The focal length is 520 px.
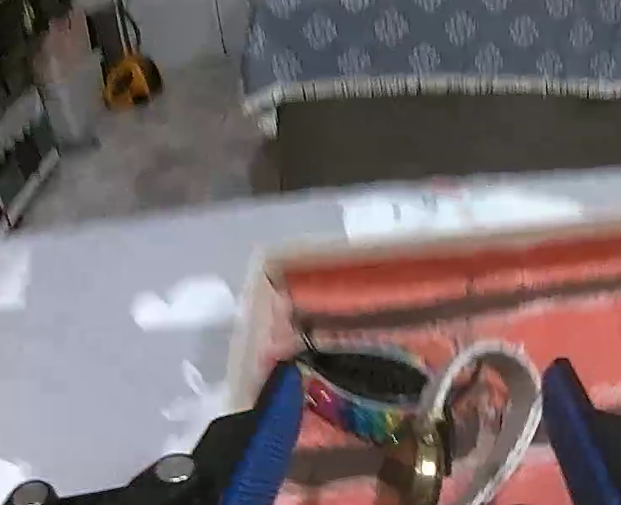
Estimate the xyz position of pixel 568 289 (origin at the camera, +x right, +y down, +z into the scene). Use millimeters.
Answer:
(131, 20, 243)

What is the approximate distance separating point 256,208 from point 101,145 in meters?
2.375

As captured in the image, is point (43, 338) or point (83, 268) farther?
point (83, 268)

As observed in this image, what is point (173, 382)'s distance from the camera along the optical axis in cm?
24.6

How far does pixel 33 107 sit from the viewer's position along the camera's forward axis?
2.124 metres

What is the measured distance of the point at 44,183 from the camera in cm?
220.0

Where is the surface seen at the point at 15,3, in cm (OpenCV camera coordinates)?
(-120.6, -91.8, 163.0)

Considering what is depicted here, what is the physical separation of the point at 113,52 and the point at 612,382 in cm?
313.6

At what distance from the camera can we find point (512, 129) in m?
1.372

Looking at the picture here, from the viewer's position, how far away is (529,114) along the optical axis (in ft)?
4.394

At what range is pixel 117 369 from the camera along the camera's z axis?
256mm

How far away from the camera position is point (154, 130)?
8.033ft

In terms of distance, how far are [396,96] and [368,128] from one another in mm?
116

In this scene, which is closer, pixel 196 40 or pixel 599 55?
pixel 599 55

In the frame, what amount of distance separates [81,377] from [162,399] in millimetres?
53

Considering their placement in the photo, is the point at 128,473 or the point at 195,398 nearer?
the point at 128,473

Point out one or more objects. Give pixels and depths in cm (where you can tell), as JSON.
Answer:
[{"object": "rainbow bracelet", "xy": [356, 404]}, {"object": "white strap", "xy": [487, 438], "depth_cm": 19.1}, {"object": "white-rimmed tray", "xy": [250, 320], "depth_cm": 22.9}]

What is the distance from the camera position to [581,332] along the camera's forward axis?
22.2 cm
